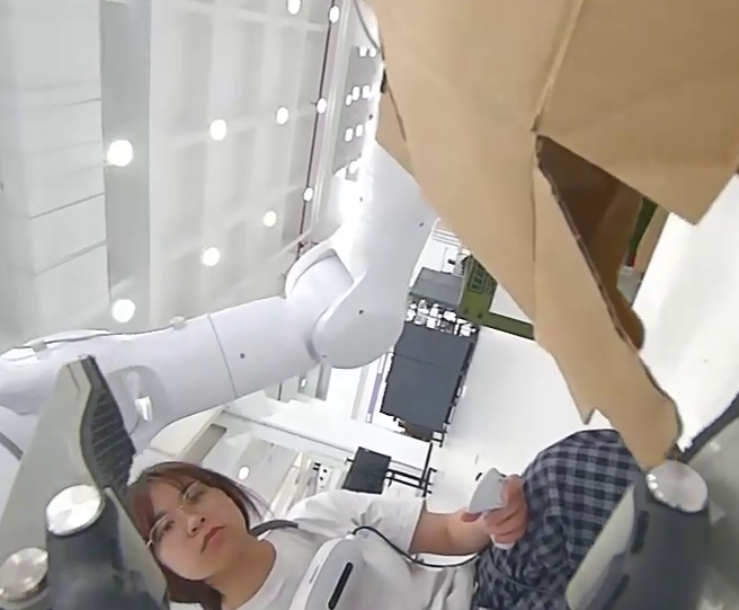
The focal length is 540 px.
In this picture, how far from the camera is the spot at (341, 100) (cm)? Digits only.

682.2

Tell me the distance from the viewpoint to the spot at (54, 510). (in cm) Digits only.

8.0

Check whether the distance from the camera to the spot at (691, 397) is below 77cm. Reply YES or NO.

YES.

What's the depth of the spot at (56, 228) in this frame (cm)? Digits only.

443.5

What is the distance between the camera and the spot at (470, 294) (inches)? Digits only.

36.3

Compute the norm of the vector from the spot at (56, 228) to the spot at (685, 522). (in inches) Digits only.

201.5

